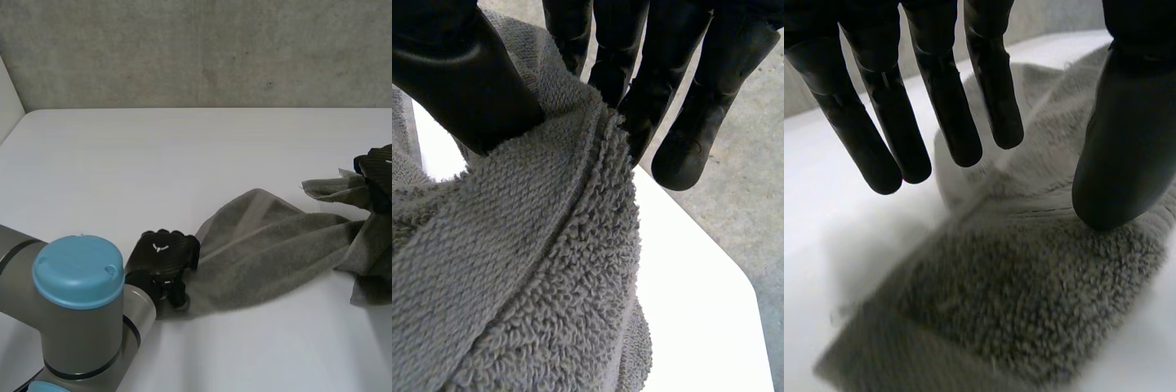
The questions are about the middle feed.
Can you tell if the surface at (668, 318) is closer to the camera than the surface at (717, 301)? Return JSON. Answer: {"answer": true}
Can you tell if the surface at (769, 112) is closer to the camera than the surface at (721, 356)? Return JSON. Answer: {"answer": false}
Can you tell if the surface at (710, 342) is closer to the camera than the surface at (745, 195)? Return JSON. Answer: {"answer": true}
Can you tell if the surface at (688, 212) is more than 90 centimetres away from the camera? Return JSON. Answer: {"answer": false}
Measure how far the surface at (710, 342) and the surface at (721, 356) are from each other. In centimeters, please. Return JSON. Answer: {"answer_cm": 1.8}
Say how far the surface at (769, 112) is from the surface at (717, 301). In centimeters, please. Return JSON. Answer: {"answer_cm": 33.3}
